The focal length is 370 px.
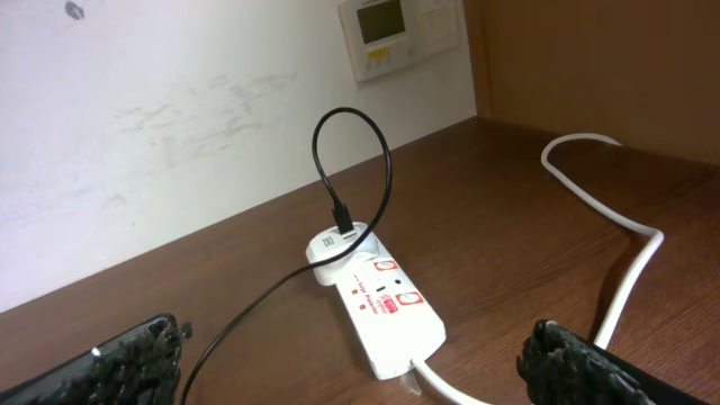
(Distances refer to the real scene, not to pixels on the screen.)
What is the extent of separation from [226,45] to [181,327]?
38.9 cm

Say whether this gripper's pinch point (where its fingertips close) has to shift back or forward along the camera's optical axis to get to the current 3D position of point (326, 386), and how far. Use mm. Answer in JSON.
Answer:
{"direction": "forward", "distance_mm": 193}

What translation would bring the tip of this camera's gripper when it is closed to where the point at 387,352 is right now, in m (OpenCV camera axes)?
(0.023, 0.080, 0.182)

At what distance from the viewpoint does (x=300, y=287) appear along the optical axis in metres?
0.407

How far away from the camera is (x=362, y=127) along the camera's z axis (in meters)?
0.659

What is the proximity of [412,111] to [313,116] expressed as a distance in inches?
7.67

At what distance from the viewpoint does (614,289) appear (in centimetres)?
30.3

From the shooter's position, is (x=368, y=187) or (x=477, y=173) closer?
(x=477, y=173)

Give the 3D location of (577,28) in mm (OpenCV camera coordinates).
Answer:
(316, -248, 517)

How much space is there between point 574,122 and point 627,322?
0.397m

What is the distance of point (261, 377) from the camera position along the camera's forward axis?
1.022ft

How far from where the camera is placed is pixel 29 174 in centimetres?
48.6

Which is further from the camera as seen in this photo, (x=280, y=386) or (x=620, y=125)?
(x=620, y=125)

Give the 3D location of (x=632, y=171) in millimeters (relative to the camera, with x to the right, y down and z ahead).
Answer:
(340, -37, 445)

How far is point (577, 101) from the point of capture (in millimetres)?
555

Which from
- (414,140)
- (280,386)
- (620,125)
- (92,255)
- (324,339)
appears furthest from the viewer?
(414,140)

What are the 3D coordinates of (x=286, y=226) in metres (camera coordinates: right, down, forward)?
(-0.104, 0.037, 0.537)

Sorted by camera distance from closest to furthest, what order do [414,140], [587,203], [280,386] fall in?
1. [280,386]
2. [587,203]
3. [414,140]

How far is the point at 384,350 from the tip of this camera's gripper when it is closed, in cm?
20.0

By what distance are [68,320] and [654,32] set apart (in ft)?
2.666

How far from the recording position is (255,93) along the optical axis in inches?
22.35

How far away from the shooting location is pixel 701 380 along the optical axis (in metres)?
0.227

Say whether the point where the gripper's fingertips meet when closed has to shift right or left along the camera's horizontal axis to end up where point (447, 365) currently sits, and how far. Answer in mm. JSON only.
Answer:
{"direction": "right", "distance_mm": 69}

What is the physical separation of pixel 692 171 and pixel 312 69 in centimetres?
52.2

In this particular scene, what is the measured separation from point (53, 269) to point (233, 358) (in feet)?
1.279

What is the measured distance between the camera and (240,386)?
0.309 metres

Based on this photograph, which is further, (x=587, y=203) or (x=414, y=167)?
(x=414, y=167)
